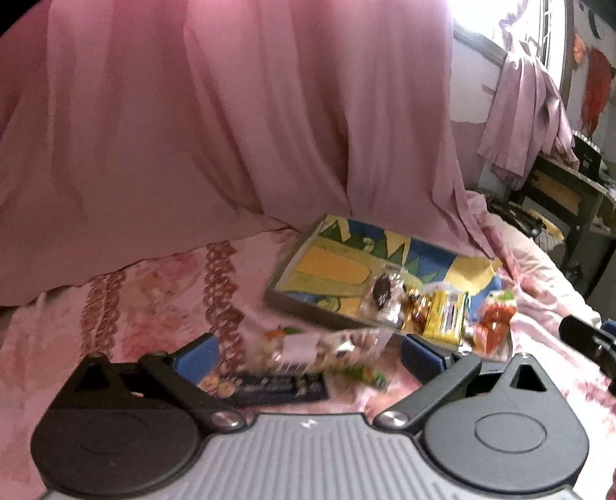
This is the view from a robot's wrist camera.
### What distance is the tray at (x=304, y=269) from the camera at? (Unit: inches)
18.1

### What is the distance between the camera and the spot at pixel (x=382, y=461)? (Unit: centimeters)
4.6

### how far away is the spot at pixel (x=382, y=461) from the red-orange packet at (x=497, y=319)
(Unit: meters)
0.409

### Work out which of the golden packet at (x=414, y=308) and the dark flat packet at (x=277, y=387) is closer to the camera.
dark flat packet

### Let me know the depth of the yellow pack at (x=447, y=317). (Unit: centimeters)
35.5

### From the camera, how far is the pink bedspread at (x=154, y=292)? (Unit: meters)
0.354

